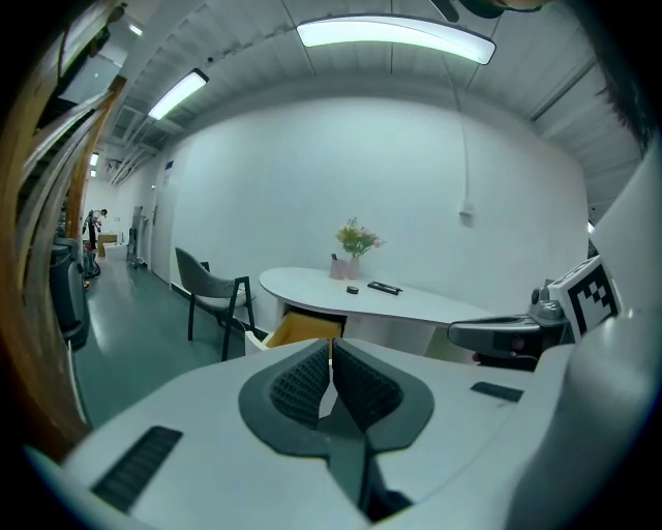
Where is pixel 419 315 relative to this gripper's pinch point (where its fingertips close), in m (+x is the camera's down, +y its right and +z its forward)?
(0.138, 0.312, 0.392)

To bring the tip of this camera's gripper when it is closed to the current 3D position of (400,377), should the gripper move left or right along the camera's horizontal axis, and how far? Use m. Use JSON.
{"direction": "right", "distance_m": 0.023}

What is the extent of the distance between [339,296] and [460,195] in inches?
44.07

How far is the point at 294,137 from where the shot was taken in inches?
44.63

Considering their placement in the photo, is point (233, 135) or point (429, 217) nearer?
point (429, 217)

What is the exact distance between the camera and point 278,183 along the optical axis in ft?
3.88

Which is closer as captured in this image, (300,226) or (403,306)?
(403,306)

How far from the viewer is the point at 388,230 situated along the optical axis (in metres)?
1.01

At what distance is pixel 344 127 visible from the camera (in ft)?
3.39

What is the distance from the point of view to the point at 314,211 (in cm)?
112.1

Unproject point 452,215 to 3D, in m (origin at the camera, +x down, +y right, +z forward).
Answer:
(-0.319, 0.846, 0.901)

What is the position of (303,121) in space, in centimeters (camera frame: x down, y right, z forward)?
(-124.9, -23.6, 110.9)

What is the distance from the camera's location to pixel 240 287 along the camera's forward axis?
1.10 meters

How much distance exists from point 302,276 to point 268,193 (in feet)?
2.89

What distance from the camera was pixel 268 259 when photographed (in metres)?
1.23

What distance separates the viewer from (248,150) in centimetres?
125.1

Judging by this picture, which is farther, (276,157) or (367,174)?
(276,157)

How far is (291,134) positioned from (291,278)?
130.4cm

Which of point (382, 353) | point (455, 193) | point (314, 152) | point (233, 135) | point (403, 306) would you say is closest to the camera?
point (382, 353)

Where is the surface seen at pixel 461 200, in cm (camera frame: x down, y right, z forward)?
(-43.7, 93.2, 87.6)

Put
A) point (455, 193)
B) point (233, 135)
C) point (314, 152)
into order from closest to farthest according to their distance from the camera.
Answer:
point (455, 193)
point (314, 152)
point (233, 135)

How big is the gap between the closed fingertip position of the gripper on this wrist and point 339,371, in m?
0.03

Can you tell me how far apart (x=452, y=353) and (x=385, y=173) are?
1.15 meters

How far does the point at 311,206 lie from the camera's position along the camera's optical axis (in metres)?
1.12

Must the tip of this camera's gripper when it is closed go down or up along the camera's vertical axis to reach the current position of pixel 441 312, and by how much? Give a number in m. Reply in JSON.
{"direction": "down", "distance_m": 0.159}

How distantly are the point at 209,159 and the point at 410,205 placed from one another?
2.20 m

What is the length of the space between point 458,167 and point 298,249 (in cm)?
137.1
